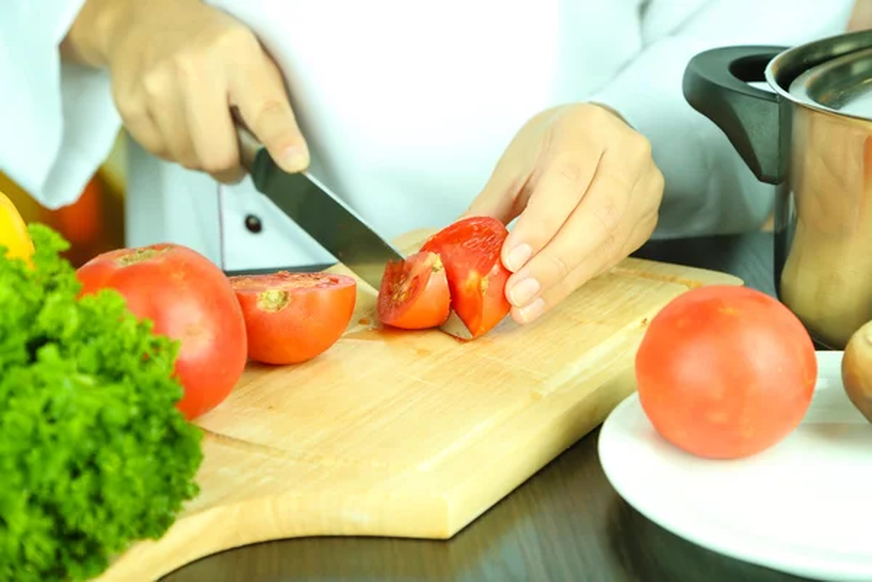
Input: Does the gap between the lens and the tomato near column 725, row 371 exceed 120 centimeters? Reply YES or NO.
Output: NO.
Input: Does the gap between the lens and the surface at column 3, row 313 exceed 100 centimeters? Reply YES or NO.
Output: NO.
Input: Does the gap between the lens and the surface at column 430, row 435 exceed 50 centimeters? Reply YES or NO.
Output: YES.
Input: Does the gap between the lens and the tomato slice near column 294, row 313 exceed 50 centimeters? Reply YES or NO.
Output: YES.
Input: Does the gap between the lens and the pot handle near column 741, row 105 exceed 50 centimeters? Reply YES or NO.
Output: YES.
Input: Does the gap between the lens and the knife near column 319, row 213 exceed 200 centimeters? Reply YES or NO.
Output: NO.
